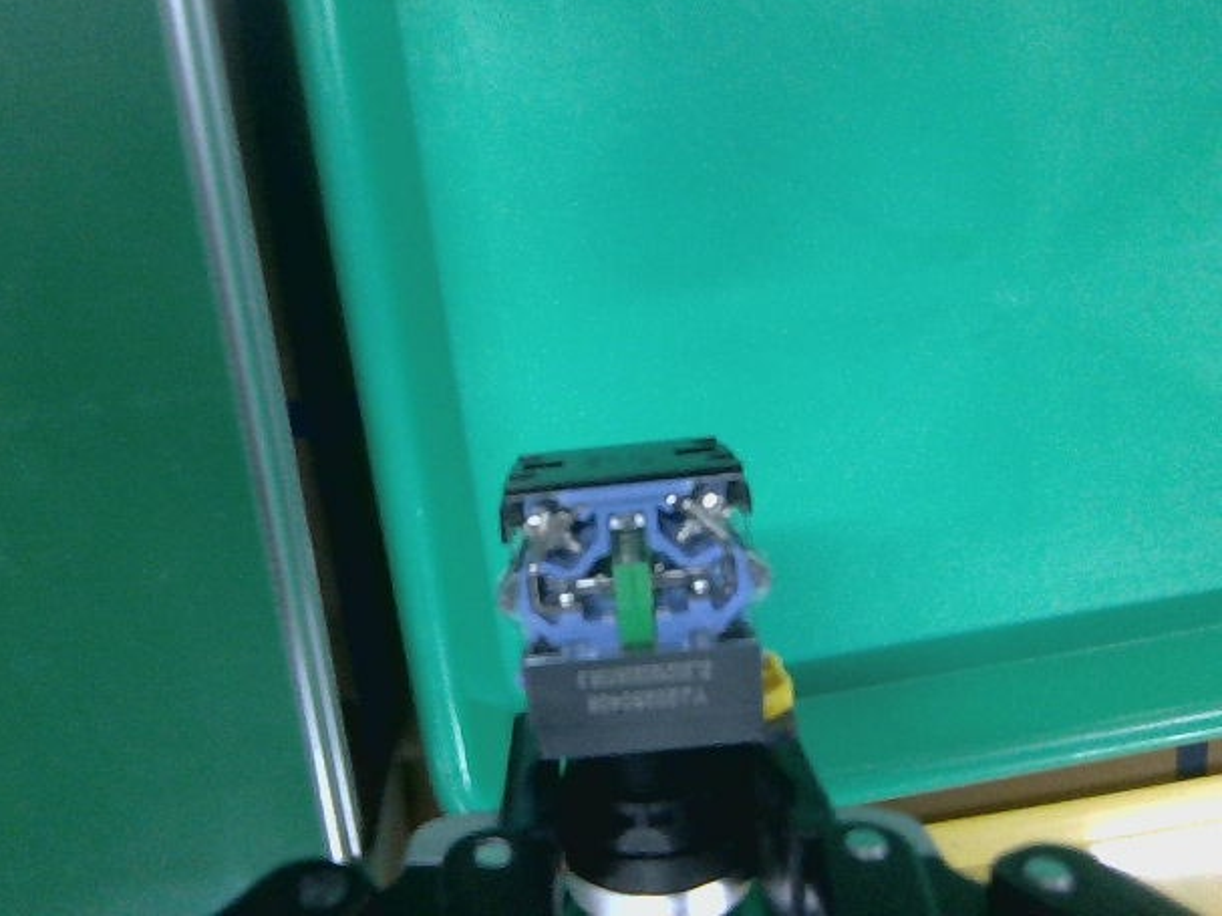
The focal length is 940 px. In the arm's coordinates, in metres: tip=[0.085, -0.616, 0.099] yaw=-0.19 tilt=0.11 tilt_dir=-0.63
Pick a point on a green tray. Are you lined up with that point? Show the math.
Green tray: pixel (862, 216)
Going straight down, the gripper lands at: (650, 769)
Error right in the image ≈ 0.073 m
Error up in the image ≈ 0.098 m
Image right, in the arm's axes = (cos(yaw), sin(yaw)) = (cos(-0.19), sin(-0.19)) = (0.982, -0.189)
Image up, in the arm's axes = (-sin(yaw), cos(yaw)) = (0.189, 0.982)
Move = error right × image right + error up × image up = 0.073 × (0.982, -0.189) + 0.098 × (0.189, 0.982) = (0.090, 0.082) m
Target = tip + move = (0.085, -0.616) + (0.090, 0.082) = (0.175, -0.534) m
Distance to move = √(0.090² + 0.082²) = 0.122 m
Lined up (within 0.02 m)? 0.122 ≥ 0.02, so no
